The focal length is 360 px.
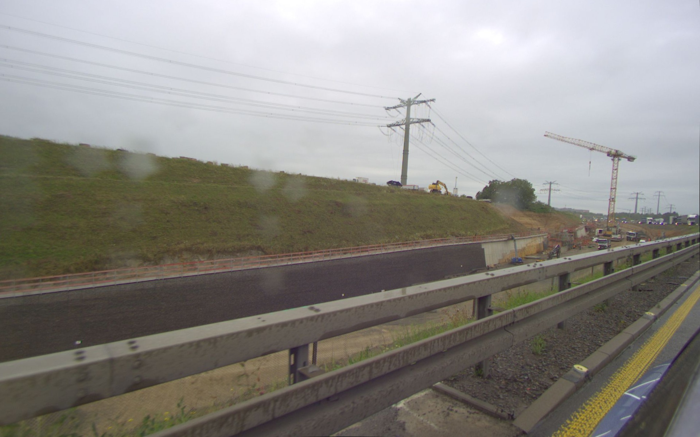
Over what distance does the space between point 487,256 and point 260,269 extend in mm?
55197

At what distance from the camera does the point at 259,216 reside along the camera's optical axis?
177 ft

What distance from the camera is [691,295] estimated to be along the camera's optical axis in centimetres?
671

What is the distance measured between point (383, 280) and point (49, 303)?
4053 cm

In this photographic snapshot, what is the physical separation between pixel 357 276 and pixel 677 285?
4652 centimetres

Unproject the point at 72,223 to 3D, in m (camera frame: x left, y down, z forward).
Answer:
(29.87, 0.99, 39.58)

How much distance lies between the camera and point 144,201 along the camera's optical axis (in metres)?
46.8

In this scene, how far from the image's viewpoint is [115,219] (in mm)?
42368

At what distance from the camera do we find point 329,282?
163 feet

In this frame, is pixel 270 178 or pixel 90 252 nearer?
pixel 90 252

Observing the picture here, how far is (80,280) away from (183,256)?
10039 millimetres

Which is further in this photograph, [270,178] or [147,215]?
[270,178]

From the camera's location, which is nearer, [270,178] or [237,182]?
[237,182]

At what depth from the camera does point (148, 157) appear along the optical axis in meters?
58.2

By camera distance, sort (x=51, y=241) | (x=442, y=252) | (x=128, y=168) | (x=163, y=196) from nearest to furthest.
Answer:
(x=51, y=241) → (x=163, y=196) → (x=128, y=168) → (x=442, y=252)

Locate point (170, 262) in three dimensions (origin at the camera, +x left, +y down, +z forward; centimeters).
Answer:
(1985, 529, 4111)

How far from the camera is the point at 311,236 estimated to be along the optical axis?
180ft

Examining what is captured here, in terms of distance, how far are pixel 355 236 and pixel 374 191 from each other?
69.4 feet

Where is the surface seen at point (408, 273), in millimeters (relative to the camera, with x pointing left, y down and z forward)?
(-10483, 9488, 60417)

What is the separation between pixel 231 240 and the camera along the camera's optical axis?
47069 millimetres

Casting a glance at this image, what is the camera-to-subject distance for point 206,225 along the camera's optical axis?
47523 mm

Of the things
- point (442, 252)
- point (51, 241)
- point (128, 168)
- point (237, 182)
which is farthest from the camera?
point (442, 252)

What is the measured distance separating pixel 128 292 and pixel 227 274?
9741 mm
